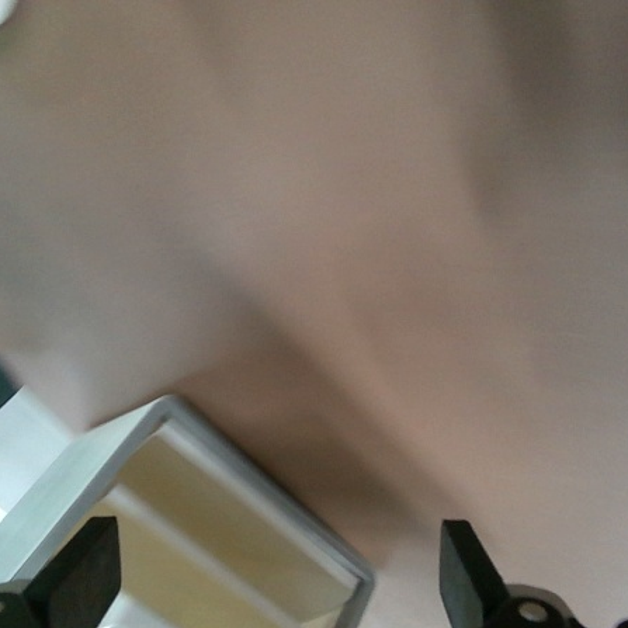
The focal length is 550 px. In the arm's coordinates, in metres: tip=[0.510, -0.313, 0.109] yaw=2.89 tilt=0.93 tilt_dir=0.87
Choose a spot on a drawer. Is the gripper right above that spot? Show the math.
Drawer: pixel (281, 541)
Where the gripper would land: (425, 302)
Error right in the image ≈ -0.091 m
Error up in the image ≈ -0.390 m
Image right, in the arm's axes = (cos(yaw), sin(yaw)) = (cos(2.89), sin(2.89)) = (-0.969, 0.249)
Image up, in the arm's axes = (-sin(yaw), cos(yaw)) = (-0.249, -0.969)
Move = error right × image right + error up × image up = -0.091 × (-0.969, 0.249) + (-0.390) × (-0.249, -0.969) = (0.185, 0.355) m
Goal = tip + move = (0.510, -0.313) + (0.185, 0.355) = (0.695, 0.042) m
Distance to move = √(0.185² + 0.355²) = 0.400 m
Lined up (within 0.02 m)? 0.400 ≥ 0.02, so no
